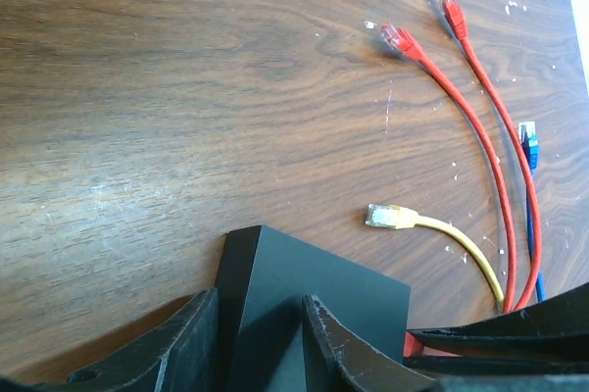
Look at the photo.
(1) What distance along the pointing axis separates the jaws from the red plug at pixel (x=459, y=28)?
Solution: Estimated 250 mm.
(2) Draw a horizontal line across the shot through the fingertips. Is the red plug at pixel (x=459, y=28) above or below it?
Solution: In the shot, the red plug at pixel (x=459, y=28) is above the fingertips.
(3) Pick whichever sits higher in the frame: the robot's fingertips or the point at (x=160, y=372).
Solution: In the frame, the robot's fingertips appear higher than the point at (x=160, y=372).
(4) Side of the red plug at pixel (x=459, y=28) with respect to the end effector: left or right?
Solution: Right for the red plug at pixel (x=459, y=28).
